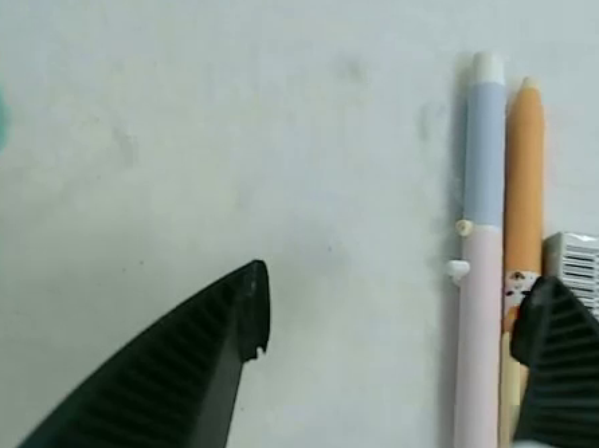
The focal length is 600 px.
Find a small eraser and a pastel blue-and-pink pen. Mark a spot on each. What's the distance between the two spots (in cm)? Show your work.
Small eraser: pixel (580, 271), depth ≈ 18.6 cm
Pastel blue-and-pink pen: pixel (474, 279), depth ≈ 18.8 cm
Difference in the image plane ≈ 3.2 cm
Depth difference = 18.8 - 18.6 = 0.2 cm
Straight-line distance = sqrt(difference in the image plane^2 + depth difference^2) = sqrt(3.2^2 + 0.2^2) = 3.2 cm
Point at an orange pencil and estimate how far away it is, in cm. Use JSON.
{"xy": [524, 185], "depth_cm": 19.9}
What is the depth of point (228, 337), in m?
0.117
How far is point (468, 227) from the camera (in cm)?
19.3
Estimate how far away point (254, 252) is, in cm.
19.8
